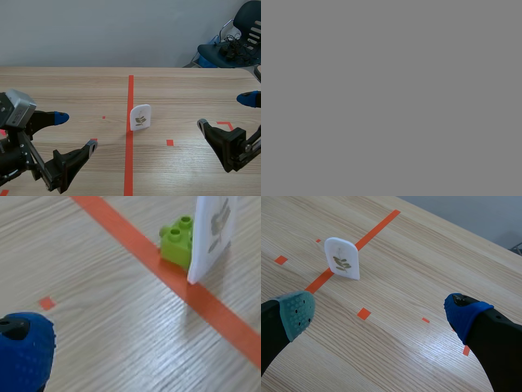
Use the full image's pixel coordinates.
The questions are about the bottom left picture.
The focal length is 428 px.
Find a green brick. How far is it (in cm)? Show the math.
Pixel: (176, 242)
Edge pixels: (174, 263), (176, 219)
Apparent size = √((176 - 174)² + (263 - 219)²) = 44 px
Real size ≈ 3.4 cm
Distance from the camera = focal length · real size / apparent size = 428 · 3.4 / 44 = 33.1 cm
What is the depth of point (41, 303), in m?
0.28
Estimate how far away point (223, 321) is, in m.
0.29
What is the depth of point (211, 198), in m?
0.26
